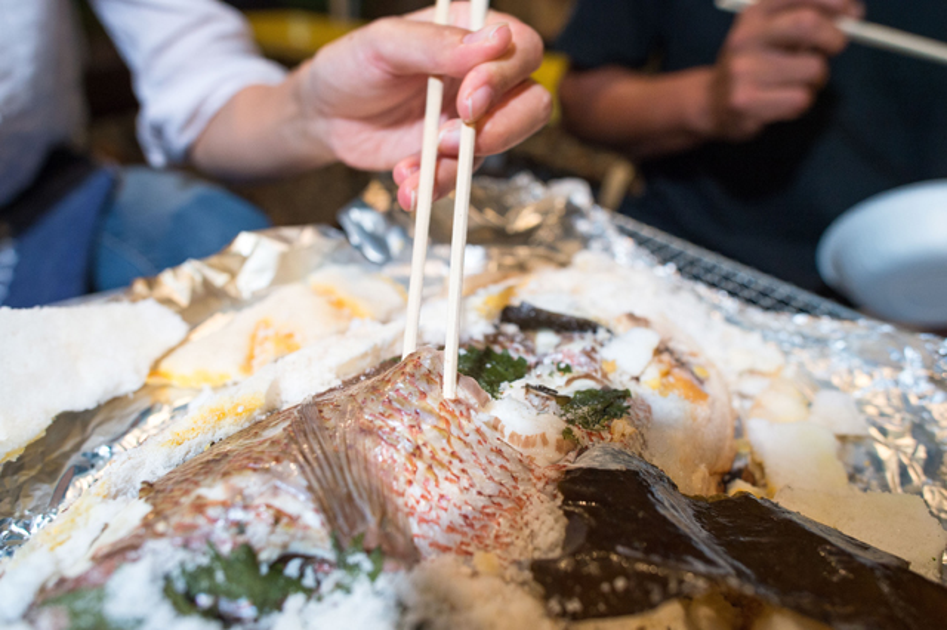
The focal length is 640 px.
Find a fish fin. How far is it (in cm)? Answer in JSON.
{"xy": [349, 482], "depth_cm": 21.8}
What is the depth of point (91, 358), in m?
0.301
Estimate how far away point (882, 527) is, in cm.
27.2
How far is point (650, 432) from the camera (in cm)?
28.2
